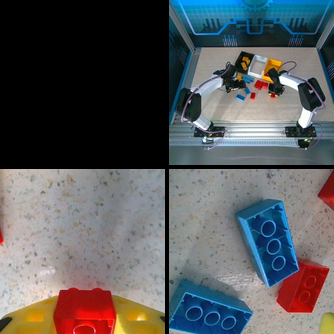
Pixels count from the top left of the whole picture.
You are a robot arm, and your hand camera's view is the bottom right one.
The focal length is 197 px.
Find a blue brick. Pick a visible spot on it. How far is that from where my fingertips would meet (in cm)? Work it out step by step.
Where the fingertips would meet: at (233, 322), depth: about 9.3 cm
Blue brick: at (208, 310), depth: about 15.1 cm
Forward = object depth - fingertip depth = 15.1 - 9.3 = 5.8 cm
Right of the fingertips: about -1.9 cm
Down from the fingertips: about 1.3 cm
Straight-line distance = sqrt(forward^2 + right^2 + down^2) = sqrt(5.8^2 + (-1.9)^2 + 1.3^2) = 6.2 cm
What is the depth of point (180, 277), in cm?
15.7
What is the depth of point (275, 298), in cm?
20.2
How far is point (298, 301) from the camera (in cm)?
18.4
